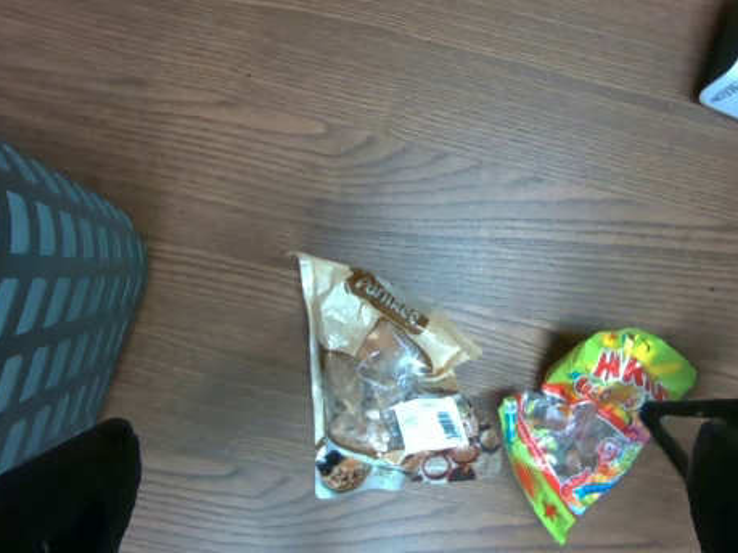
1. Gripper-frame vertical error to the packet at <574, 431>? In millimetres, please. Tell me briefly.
The gripper should go 220 millimetres down.
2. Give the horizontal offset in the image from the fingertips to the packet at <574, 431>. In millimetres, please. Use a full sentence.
The lateral shift required before the jaws line up with the packet at <574, 431> is 129 millimetres right.
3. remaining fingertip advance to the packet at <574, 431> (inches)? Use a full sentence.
The along-axis distance from the fingertips to the packet at <574, 431> works out to 9.2 inches.
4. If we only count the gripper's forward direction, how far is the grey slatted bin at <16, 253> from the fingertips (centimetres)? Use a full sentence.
The remaining forward travel before the fingers are even with the grey slatted bin at <16, 253> is 12.0 centimetres.
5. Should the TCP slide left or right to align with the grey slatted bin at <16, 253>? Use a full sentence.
The grey slatted bin at <16, 253> is positioned to the gripper's left.
